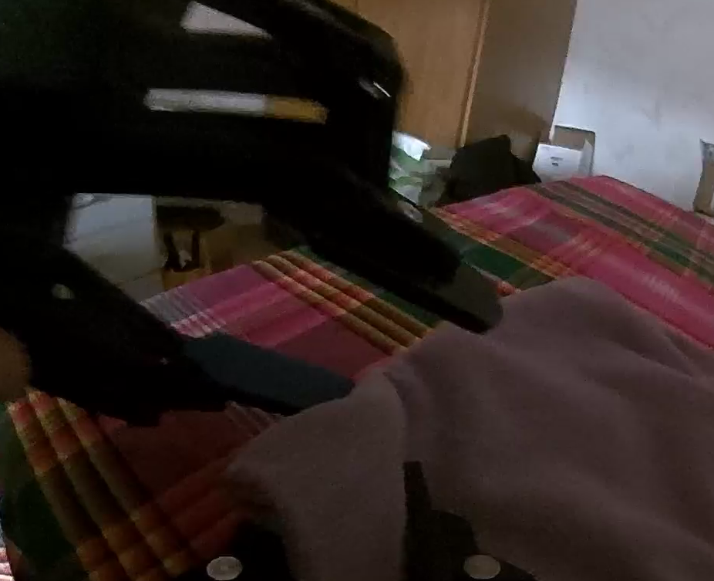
Measured from the camera, the spot at (x=493, y=253) is 306 millimetres away.
The estimated depth of the spot at (x=592, y=10) from the camera is 1236 millimetres.
From the look of it, the spot at (x=506, y=558) is 102 millimetres from the camera.
The camera is separated from the spot at (x=611, y=329) by 172 millimetres.
The distance from the spot at (x=681, y=303) to the spot at (x=592, y=10) is 1447 millimetres.
The distance between the lens and the spot at (x=206, y=40) is 72 millimetres.
The estimated distance from the spot at (x=321, y=294) to the spot at (x=506, y=558) is 161 millimetres.
